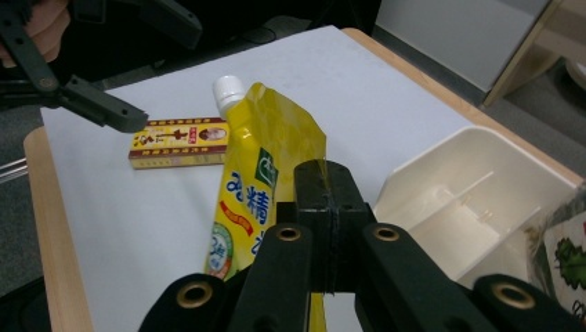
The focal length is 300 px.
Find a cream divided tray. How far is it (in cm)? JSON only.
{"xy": [485, 176], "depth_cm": 28.0}
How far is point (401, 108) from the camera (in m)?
0.434
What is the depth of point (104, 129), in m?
0.390
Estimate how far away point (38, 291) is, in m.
0.399
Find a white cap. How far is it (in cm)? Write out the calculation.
Location: (228, 86)
Opposite edges: (217, 104), (238, 78)
Size in pixels = sqrt((238 - 217)^2 + (104 - 78)^2) = 33 px
True size ≈ 2.1 cm
Distance from the camera = focal length * true size / size in pixels = 300 * 2.1 / 33 = 19.1 cm
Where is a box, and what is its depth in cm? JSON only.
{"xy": [176, 141], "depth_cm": 34.9}
